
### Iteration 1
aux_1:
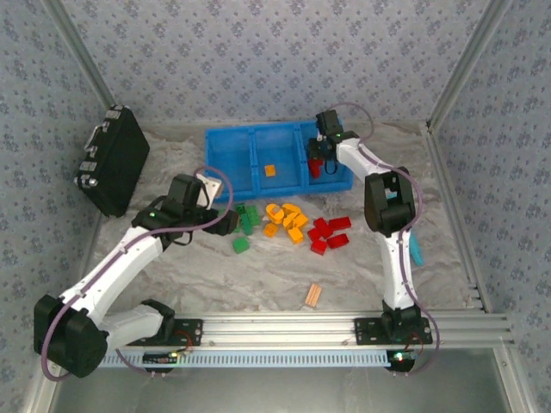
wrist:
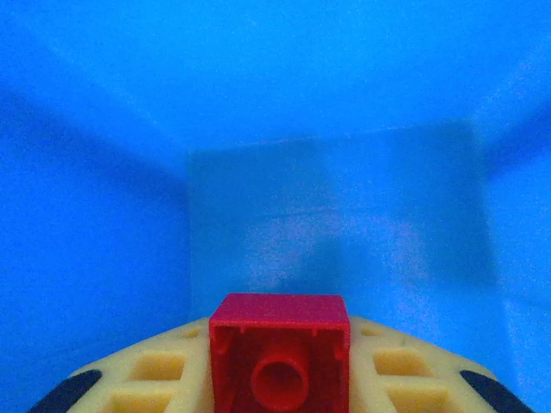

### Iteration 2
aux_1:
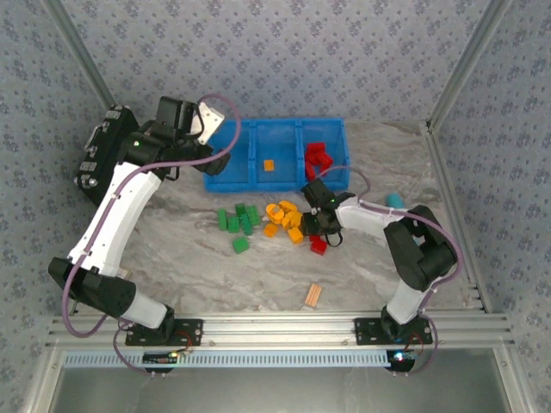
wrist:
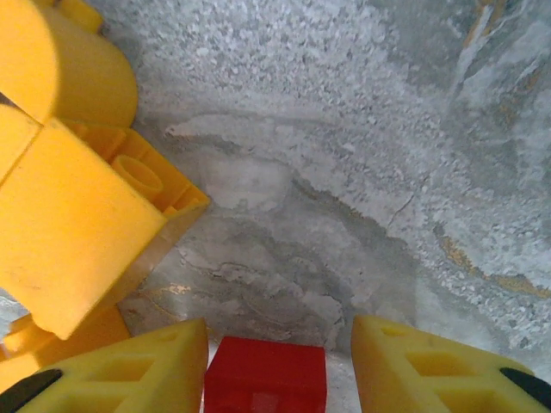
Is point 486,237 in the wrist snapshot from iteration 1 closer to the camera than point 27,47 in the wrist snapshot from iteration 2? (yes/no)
no
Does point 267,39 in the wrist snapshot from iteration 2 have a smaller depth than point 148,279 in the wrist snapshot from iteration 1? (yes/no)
yes
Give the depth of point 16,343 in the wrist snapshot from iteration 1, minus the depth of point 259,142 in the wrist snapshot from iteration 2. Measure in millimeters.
-26 mm
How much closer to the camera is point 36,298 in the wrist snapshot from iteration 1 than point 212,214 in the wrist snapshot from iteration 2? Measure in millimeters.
25 mm
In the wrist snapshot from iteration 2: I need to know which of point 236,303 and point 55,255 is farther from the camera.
point 236,303
